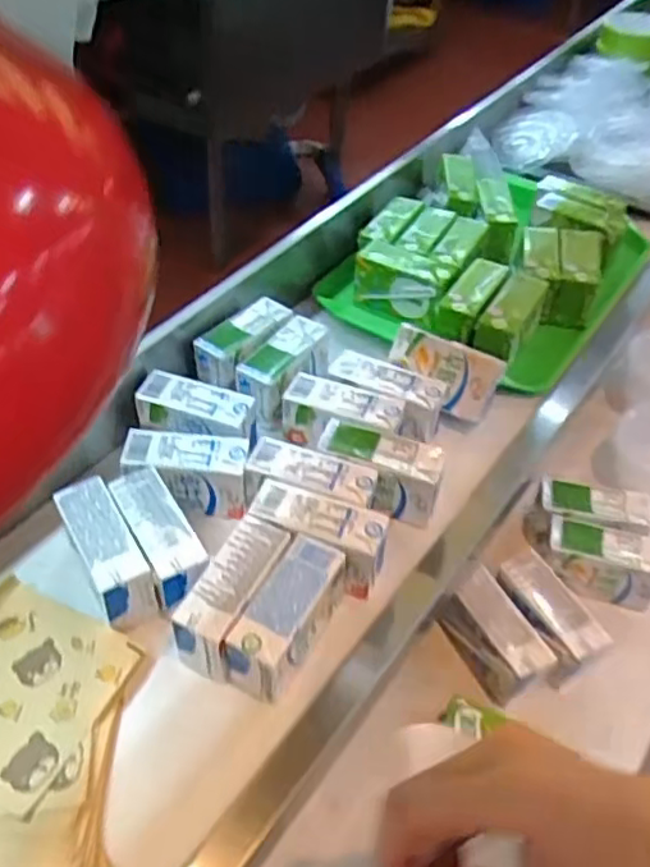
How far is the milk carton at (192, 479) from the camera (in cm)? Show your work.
Endpoints: (120, 466), (244, 478)
Actual size ≈ 11.2 cm
Size in pixels = √((244 − 120)² + (478 − 466)²) = 125 px
Focal length ≈ 740 px
Distance from the camera = focal length × actual size ÷ size in pixels = 740 × 11.2 ÷ 125 = 66.3 cm
